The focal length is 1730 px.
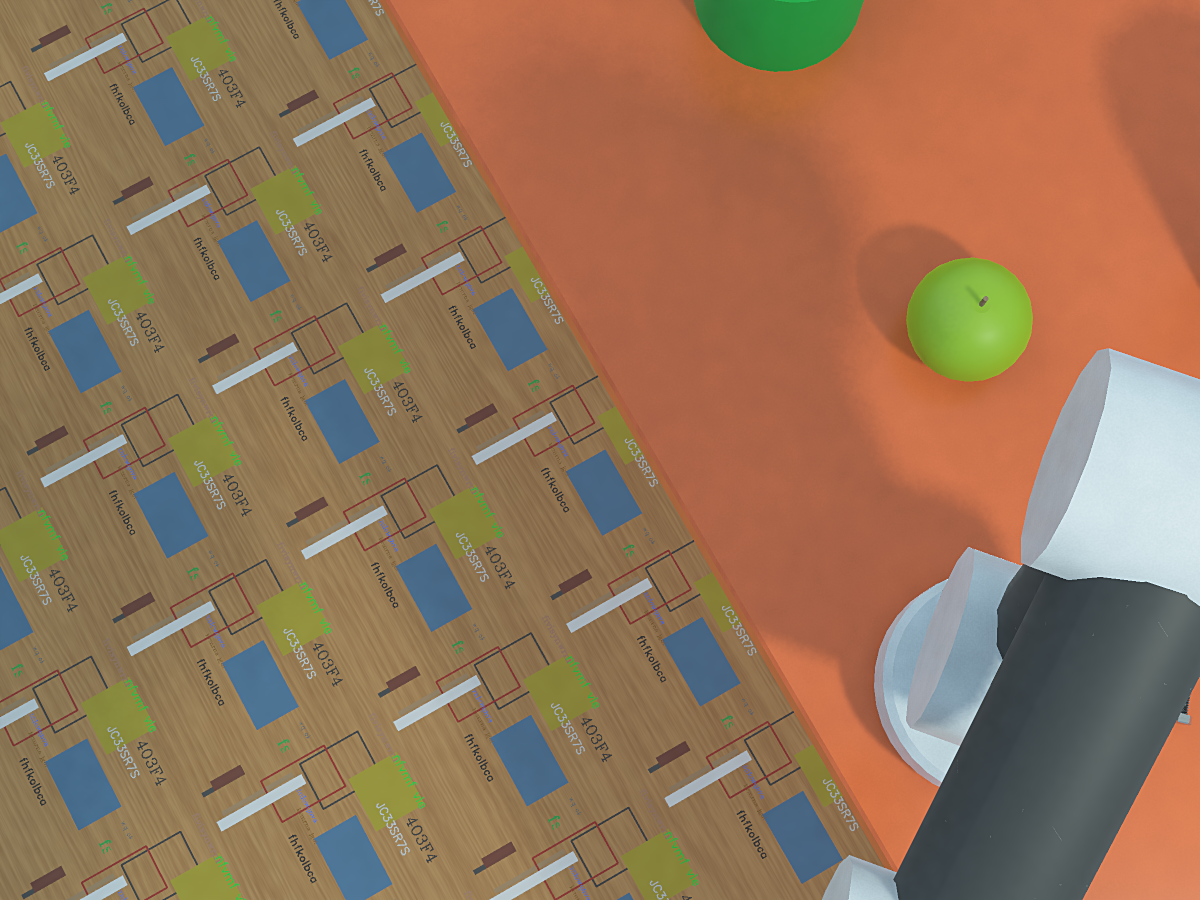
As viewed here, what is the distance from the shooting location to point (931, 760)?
0.822 meters

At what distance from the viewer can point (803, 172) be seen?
0.915 meters

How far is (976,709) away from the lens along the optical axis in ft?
2.360

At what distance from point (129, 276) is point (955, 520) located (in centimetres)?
92.3

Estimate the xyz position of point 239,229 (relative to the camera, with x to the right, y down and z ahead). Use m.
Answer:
(-0.325, -0.199, 1.560)

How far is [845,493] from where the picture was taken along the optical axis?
882 millimetres

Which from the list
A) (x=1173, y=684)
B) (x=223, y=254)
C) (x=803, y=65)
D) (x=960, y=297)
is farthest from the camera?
(x=223, y=254)

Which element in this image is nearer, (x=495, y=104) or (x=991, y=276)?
(x=991, y=276)

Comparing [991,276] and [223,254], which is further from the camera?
[223,254]

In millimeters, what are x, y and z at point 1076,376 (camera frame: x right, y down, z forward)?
(246, -38, 893)

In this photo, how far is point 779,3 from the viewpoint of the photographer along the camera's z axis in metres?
0.846

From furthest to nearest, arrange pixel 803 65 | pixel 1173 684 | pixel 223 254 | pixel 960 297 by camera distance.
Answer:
pixel 223 254, pixel 803 65, pixel 960 297, pixel 1173 684

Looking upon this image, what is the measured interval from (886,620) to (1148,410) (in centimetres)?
30.4

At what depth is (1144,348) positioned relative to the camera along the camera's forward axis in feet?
2.940

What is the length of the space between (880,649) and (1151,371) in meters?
0.290

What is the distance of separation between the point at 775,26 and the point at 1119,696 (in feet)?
1.357

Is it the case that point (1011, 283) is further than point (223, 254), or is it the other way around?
point (223, 254)

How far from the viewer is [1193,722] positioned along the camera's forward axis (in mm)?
859

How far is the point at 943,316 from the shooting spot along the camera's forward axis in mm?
845

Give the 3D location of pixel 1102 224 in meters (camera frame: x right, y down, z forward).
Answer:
(0.264, -0.118, 0.909)

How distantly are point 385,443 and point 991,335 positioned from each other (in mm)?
780

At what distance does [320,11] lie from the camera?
160.0 centimetres
